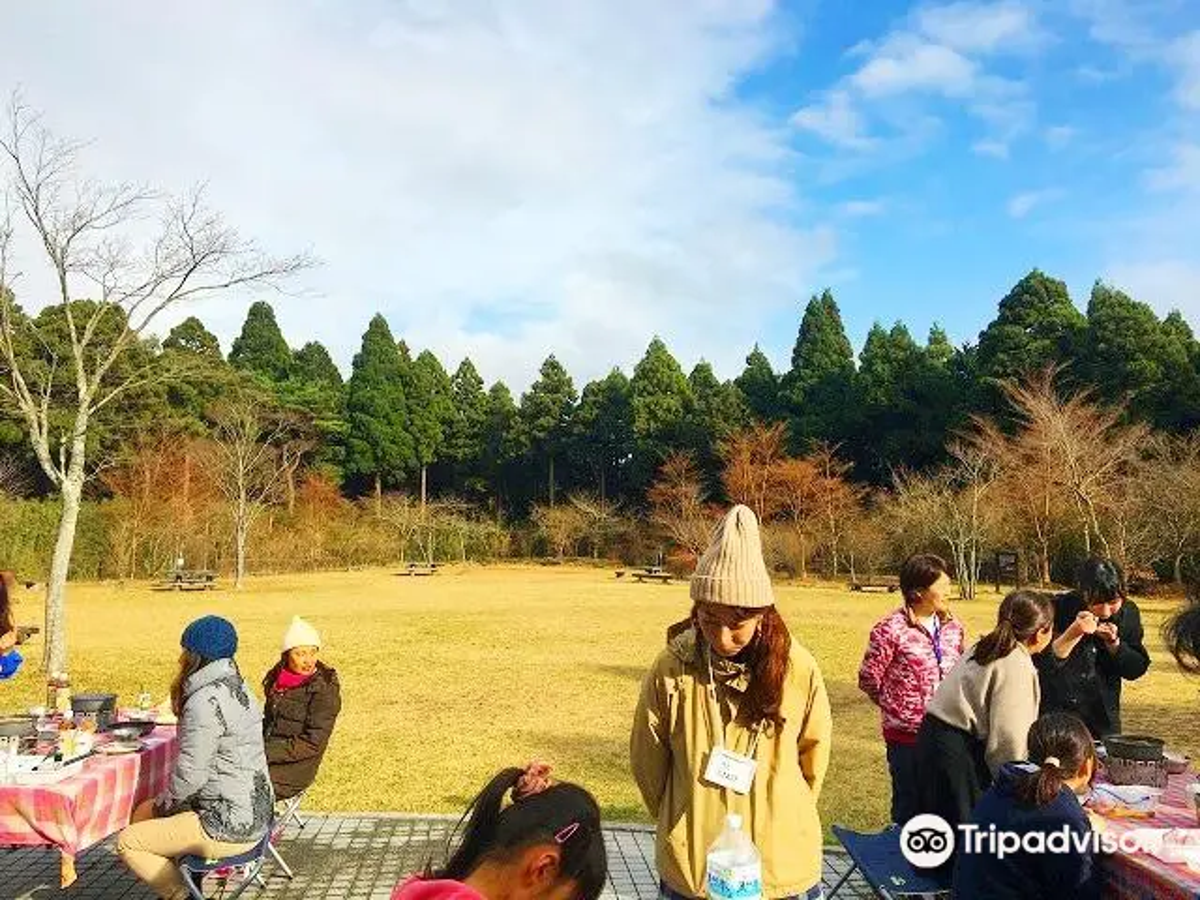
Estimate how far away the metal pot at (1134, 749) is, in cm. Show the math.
Edge pixels: (1103, 744), (1164, 750)
Actual size ≈ 23.1 cm
Size in pixels = √((1164 − 1103)² + (750 − 744)²) = 61 px
Focal length ≈ 920 px
Distance from the camera = focal length × actual size ÷ size in pixels = 920 × 23.1 ÷ 61 = 348.4 cm
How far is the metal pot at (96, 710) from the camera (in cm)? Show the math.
Edge pixels: (71, 708), (116, 708)
Actual size ≈ 23.3 cm
Size in pixels = 116 − 71 = 45 px
Distance from the camera = focal length × actual size ÷ size in pixels = 920 × 23.3 ÷ 45 = 476.4 cm
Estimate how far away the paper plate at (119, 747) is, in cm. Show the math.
Edge pixels: (95, 749), (141, 746)
Actual size ≈ 21.2 cm
Size in pixels = √((141 − 95)² + (749 − 746)²) = 46 px
Distance from the camera = focal length × actual size ÷ size in pixels = 920 × 21.2 ÷ 46 = 424.0 cm
